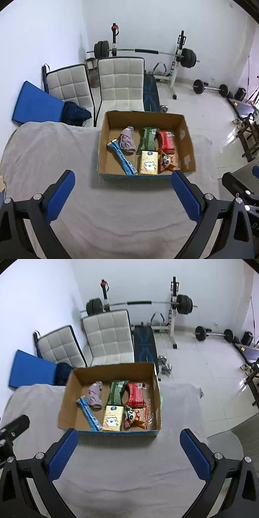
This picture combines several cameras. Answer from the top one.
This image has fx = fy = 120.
Operator: Next: the open cardboard box at x=188, y=137 or the blue mat at x=35, y=105, which is closer to the camera? Reply in plain English.
Robot: The open cardboard box is nearer.
Operator: How far away from the viewer does the blue packet at x=122, y=157 sit (inches)? Reply in plain English.
Robot: Roughly 19.3 inches.
Operator: Okay, the spot at pixel x=45, y=50 versus the yellow tissue pack at x=148, y=162: which one's closer to the camera? Reply in plain English.
Robot: Pretty sure it's the yellow tissue pack at x=148, y=162.
Operator: How far from the camera would you say the purple cloth at x=128, y=139 is (inches)? Reply in plain English.
Robot: I'd say 20.1 inches.
